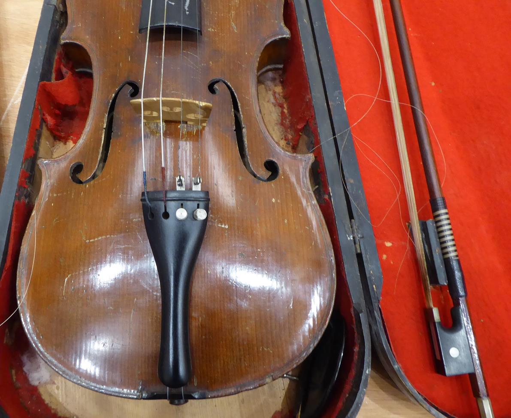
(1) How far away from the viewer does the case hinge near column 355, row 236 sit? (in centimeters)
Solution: 26.5 centimeters.
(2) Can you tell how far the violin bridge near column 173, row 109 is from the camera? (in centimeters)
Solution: 25.3 centimeters.
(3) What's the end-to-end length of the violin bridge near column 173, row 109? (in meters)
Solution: 0.043 meters.
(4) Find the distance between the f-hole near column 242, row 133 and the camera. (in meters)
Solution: 0.269 meters.
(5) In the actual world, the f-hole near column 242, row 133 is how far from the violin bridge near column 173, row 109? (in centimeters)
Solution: 4.1 centimeters.
